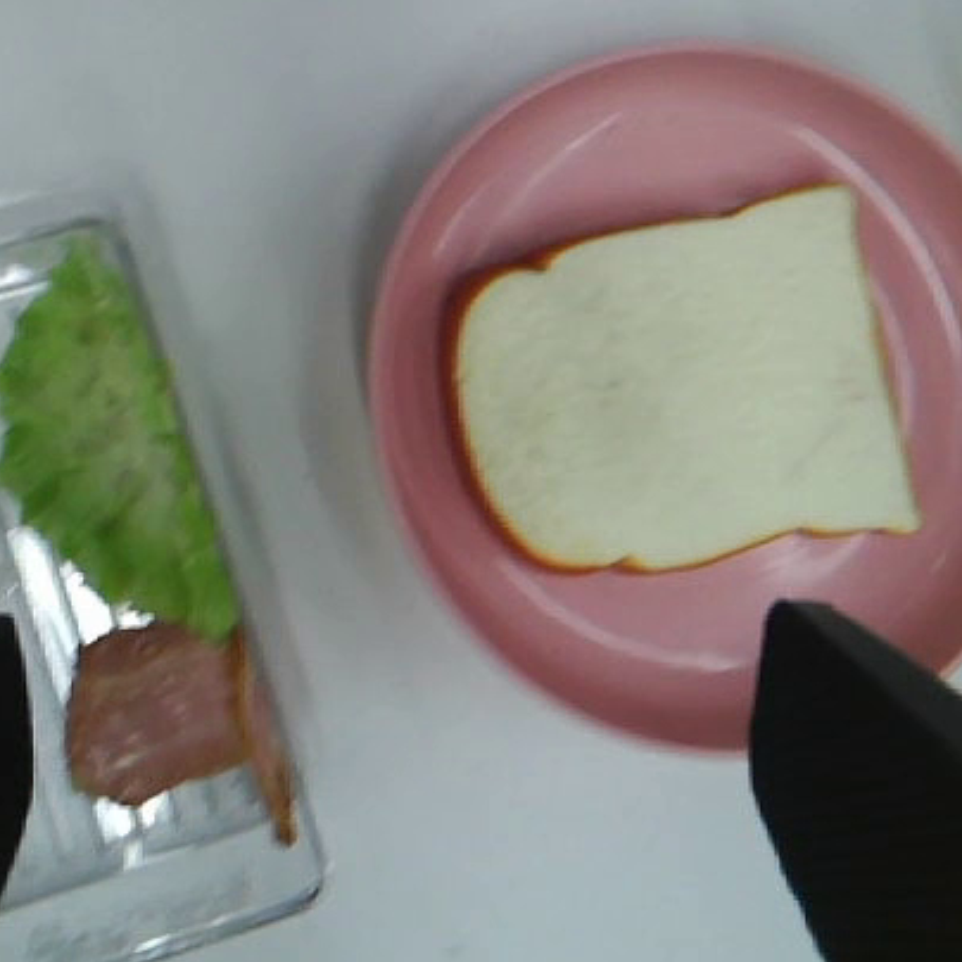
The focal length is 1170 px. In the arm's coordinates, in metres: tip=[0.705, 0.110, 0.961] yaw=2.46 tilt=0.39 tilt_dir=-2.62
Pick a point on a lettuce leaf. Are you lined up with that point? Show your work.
Lettuce leaf: pixel (96, 464)
Going straight down, the gripper lands at: (260, 487)
Offset right in the picture ≈ -0.047 m
Offset up in the picture ≈ 0.008 m
Picture right, in the arm's axes = (cos(yaw), sin(yaw)) = (cos(2.46), sin(2.46)) = (-0.777, 0.630)
Picture up, in the arm's axes = (-sin(yaw), cos(yaw)) = (-0.630, -0.777)
Move = offset right × picture right + offset up × picture up = -0.047 × (-0.777, 0.630) + 0.008 × (-0.630, -0.777) = (0.031, -0.036) m
New position = tip + move = (0.705, 0.110) + (0.031, -0.036) = (0.736, 0.074) m
Length of the move = √(0.031² + (-0.036)²) = 0.048 m
Lined up (within 0.02 m)? 0.048 ≥ 0.02, so no
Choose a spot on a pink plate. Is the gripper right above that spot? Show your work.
Pink plate: pixel (666, 131)
Going straight down, the gripper lands at: (260, 487)
Offset right in the picture ≈ 0.122 m
Offset up in the picture ≈ 0.111 m
Picture right, in the arm's axes = (cos(yaw), sin(yaw)) = (cos(2.46), sin(2.46)) = (-0.777, 0.630)
Picture up, in the arm's axes = (-sin(yaw), cos(yaw)) = (-0.630, -0.777)
Move = offset right × picture right + offset up × picture up = 0.122 × (-0.777, 0.630) + 0.111 × (-0.630, -0.777) = (-0.165, -0.009) m
New position = tip + move = (0.705, 0.110) + (-0.165, -0.009) = (0.540, 0.101) m
Length of the move = √((-0.165)² + (-0.009)²) = 0.165 m
Lined up (within 0.02 m)? 0.165 ≥ 0.02, so no
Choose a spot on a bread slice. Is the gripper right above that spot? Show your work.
Bread slice: pixel (671, 393)
Going straight down, the gripper lands at: (260, 487)
Offset right in the picture ≈ 0.117 m
Offset up in the picture ≈ 0.030 m
Picture right, in the arm's axes = (cos(yaw), sin(yaw)) = (cos(2.46), sin(2.46)) = (-0.777, 0.630)
Picture up, in the arm's axes = (-sin(yaw), cos(yaw)) = (-0.630, -0.777)
Move = offset right × picture right + offset up × picture up = 0.117 × (-0.777, 0.630) + 0.030 × (-0.630, -0.777) = (-0.110, 0.050) m
New position = tip + move = (0.705, 0.110) + (-0.110, 0.050) = (0.595, 0.160) m
Length of the move = √((-0.110)² + 0.050²) = 0.121 m
Lined up (within 0.02 m)? 0.121 ≥ 0.02, so no
